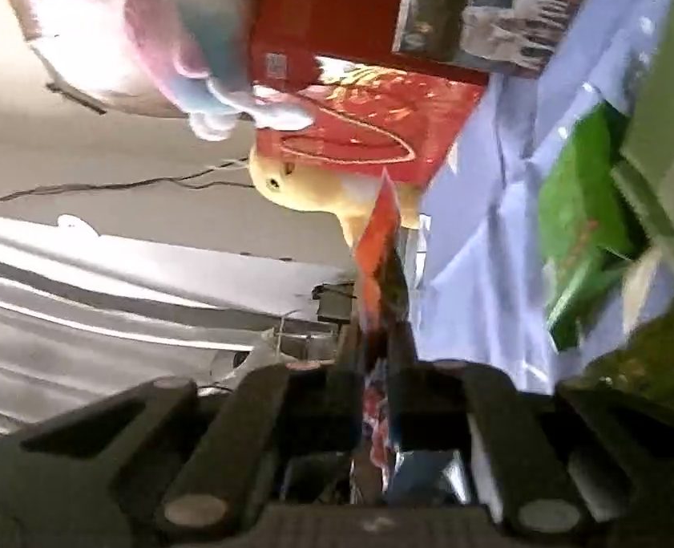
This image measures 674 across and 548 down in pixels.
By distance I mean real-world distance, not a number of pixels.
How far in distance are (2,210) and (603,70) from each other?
986 mm

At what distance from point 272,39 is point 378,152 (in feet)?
0.60

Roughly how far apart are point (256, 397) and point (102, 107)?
854 mm

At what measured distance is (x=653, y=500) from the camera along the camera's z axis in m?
0.06

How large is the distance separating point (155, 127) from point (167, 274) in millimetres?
362

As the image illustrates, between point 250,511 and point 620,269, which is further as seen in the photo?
point 620,269

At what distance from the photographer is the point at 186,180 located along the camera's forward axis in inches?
36.74

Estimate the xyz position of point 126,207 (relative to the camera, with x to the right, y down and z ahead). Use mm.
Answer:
(-342, -101, 927)

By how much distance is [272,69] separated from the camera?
48.8 centimetres

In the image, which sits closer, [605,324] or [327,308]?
[605,324]

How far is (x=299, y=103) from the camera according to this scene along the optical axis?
504 millimetres

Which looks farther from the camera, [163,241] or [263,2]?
[163,241]

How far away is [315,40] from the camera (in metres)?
0.46

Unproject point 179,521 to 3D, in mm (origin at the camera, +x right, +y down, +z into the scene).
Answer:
(-17, 27, 60)

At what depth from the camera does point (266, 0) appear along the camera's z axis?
1.538 feet

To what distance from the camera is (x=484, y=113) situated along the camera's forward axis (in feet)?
1.30

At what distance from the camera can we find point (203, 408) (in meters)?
0.09

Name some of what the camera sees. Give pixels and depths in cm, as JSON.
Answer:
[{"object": "red box", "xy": [365, 84], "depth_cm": 48.8}, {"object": "pastel plush toy", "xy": [196, 36], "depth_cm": 46.2}, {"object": "yellow plush toy", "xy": [308, 180], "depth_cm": 68.4}]
